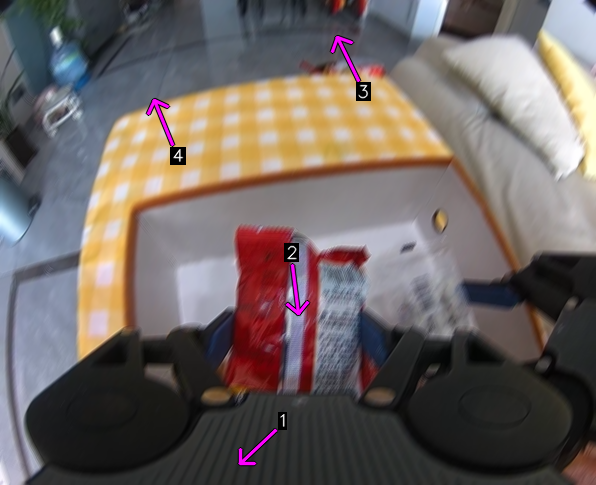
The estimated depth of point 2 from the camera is 13.1 centimetres.
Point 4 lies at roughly 114.9 centimetres from the camera.
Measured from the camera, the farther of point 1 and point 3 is point 3.
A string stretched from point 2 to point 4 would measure 149.9 centimetres.
